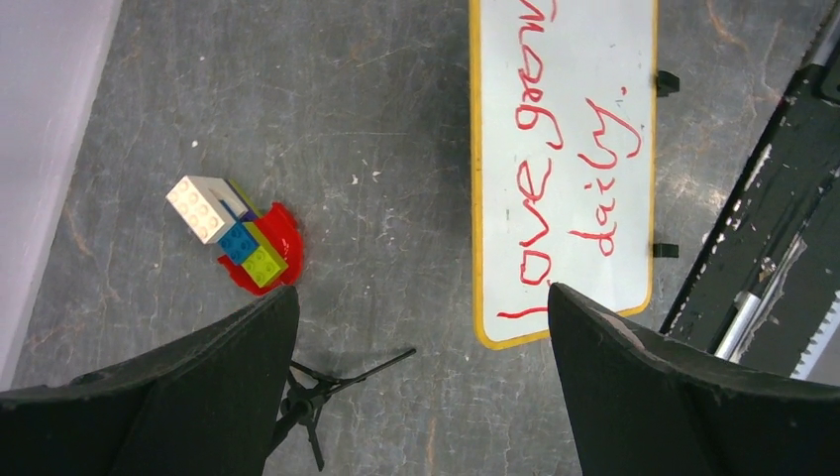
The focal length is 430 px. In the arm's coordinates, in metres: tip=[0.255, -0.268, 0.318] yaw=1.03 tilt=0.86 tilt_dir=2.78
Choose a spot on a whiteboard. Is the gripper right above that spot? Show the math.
Whiteboard: at (561, 54)
Spot straight below the gripper: (482, 245)
Error right in the picture ~ 0.066 m
Error up in the picture ~ 0.150 m
Picture right, in the arm's axes = (cos(yaw), sin(yaw)) = (cos(1.03), sin(1.03)) = (0.515, 0.857)
Picture up, in the arm's axes = (-sin(yaw), cos(yaw)) = (-0.857, 0.515)
Move = error right * picture right + error up * picture up = 0.066 * (0.515, 0.857) + 0.150 * (-0.857, 0.515) = (-0.095, 0.134) m
Goal = tip + move = (0.255, -0.268) + (-0.095, 0.134) = (0.160, -0.134) m
Length of the move = sqrt((-0.095)**2 + 0.134**2) = 0.164 m
Lined up (within 0.02 m)? 0.164 >= 0.02, so no
